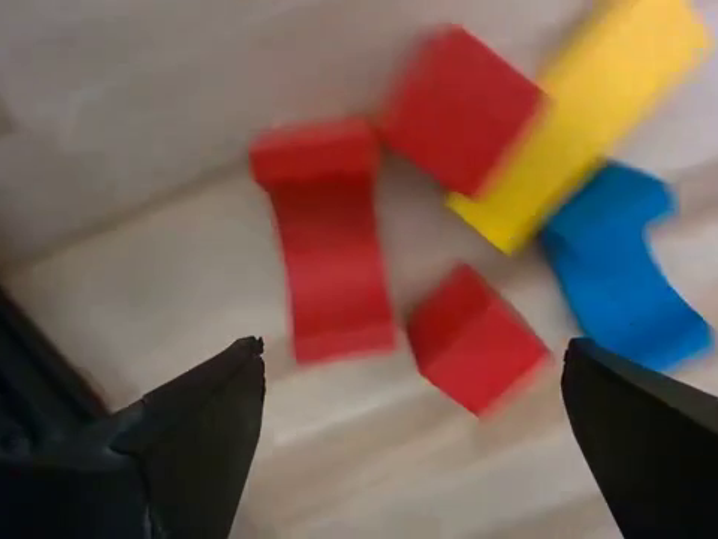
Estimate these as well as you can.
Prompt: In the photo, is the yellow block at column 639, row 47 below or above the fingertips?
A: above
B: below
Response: A

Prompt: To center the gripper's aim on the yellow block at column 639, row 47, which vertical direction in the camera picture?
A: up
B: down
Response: A

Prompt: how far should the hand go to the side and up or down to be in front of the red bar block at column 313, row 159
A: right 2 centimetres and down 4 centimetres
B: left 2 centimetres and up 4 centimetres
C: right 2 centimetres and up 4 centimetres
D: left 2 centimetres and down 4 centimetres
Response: B

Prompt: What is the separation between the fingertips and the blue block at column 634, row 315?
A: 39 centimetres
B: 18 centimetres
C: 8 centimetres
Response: C

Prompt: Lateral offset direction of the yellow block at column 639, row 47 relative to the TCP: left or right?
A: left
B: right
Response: B

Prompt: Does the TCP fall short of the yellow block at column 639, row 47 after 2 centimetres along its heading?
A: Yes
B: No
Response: A

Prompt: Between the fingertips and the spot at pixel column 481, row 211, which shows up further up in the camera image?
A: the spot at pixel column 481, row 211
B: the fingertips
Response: A

